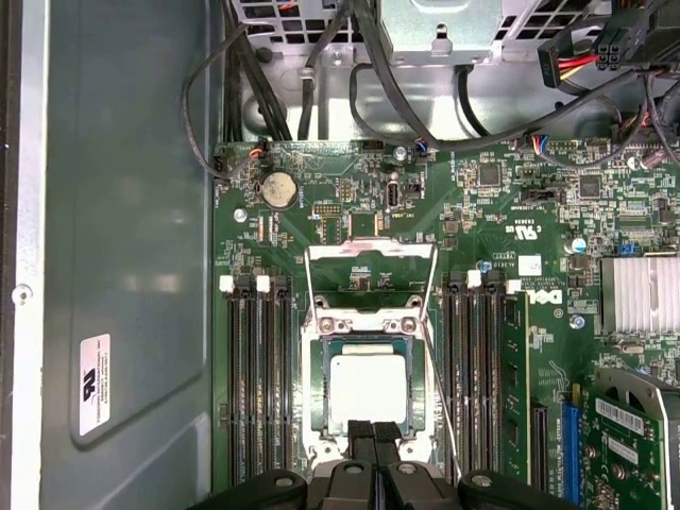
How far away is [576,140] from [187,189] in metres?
0.223

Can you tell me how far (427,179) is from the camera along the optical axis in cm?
24.6

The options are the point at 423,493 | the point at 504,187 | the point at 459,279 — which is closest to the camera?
the point at 423,493

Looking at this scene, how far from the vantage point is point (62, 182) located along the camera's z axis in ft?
0.402

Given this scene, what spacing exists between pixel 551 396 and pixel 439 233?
0.114 metres

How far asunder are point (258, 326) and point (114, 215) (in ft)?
0.371

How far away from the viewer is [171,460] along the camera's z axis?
0.199m

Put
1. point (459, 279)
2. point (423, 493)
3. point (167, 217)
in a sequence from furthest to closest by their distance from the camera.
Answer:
point (459, 279), point (167, 217), point (423, 493)

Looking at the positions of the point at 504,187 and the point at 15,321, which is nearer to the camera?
the point at 15,321

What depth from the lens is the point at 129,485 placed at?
0.524ft

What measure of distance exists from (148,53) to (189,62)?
0.047 m

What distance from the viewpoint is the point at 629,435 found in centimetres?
18.5

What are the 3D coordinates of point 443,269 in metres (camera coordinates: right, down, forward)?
(0.060, 0.005, 0.244)

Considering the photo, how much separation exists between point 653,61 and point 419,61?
0.388 ft

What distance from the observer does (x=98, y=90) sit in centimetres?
14.1

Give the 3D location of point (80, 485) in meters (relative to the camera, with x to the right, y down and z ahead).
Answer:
(-0.081, 0.070, 0.130)

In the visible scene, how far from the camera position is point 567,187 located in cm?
24.3

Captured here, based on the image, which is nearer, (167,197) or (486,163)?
(167,197)

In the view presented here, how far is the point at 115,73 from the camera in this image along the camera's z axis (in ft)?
0.498

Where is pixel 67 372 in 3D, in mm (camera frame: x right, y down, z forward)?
(-82, 33, 124)

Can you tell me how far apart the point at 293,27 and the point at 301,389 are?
20.9 cm

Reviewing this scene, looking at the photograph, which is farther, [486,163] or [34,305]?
[486,163]

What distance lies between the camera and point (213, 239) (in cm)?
25.0
